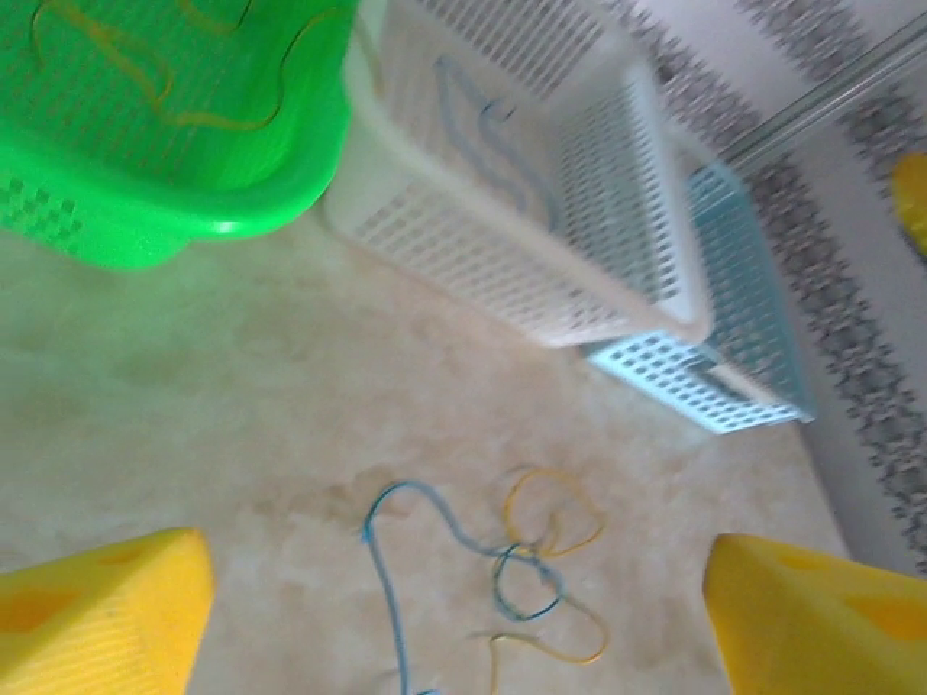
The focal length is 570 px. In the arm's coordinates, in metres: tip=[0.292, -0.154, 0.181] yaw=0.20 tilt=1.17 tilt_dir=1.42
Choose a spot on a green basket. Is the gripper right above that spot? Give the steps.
Green basket: at (110, 181)
Going straight down, the gripper lands at: (161, 646)
Gap right in the image ≈ -0.071 m
Gap up in the image ≈ 0.102 m
Image right, in the arm's axes = (cos(yaw), sin(yaw)) = (cos(0.20), sin(0.20)) = (0.980, 0.199)
Image up, in the arm's axes = (-sin(yaw), cos(yaw)) = (-0.199, 0.980)
Move = gap right × image right + gap up × image up = -0.071 × (0.980, 0.199) + 0.102 × (-0.199, 0.980) = (-0.090, 0.086) m
Goal = tip + move = (0.292, -0.154) + (-0.090, 0.086) = (0.202, -0.068) m
Length of the move = √((-0.090)² + 0.086²) = 0.124 m
Lined up (within 0.02 m)? 0.124 ≥ 0.02, so no
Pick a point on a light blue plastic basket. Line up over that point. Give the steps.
Light blue plastic basket: at (739, 380)
Going straight down, the gripper lands at: (161, 646)
Gap right in the image ≈ 0.325 m
Gap up in the image ≈ 0.193 m
Image right, in the arm's axes = (cos(yaw), sin(yaw)) = (cos(0.20), sin(0.20)) = (0.980, 0.199)
Image up, in the arm's axes = (-sin(yaw), cos(yaw)) = (-0.199, 0.980)
Move = gap right × image right + gap up × image up = 0.325 × (0.980, 0.199) + 0.193 × (-0.199, 0.980) = (0.280, 0.254) m
Goal = tip + move = (0.292, -0.154) + (0.280, 0.254) = (0.572, 0.100) m
Length of the move = √(0.280² + 0.254²) = 0.378 m
Already lined up (within 0.02 m)? 0.378 ≥ 0.02, so no
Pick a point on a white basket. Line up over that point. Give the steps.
White basket: at (510, 173)
Going straight down, the gripper lands at: (161, 646)
Gap right in the image ≈ 0.168 m
Gap up in the image ≈ 0.365 m
Image right, in the arm's axes = (cos(yaw), sin(yaw)) = (cos(0.20), sin(0.20)) = (0.980, 0.199)
Image up, in the arm's axes = (-sin(yaw), cos(yaw)) = (-0.199, 0.980)
Move = gap right × image right + gap up × image up = 0.168 × (0.980, 0.199) + 0.365 × (-0.199, 0.980) = (0.092, 0.391) m
Goal = tip + move = (0.292, -0.154) + (0.092, 0.391) = (0.384, 0.237) m
Length of the move = √(0.092² + 0.391²) = 0.402 m
Already lined up (within 0.02 m)? 0.402 ≥ 0.02, so no
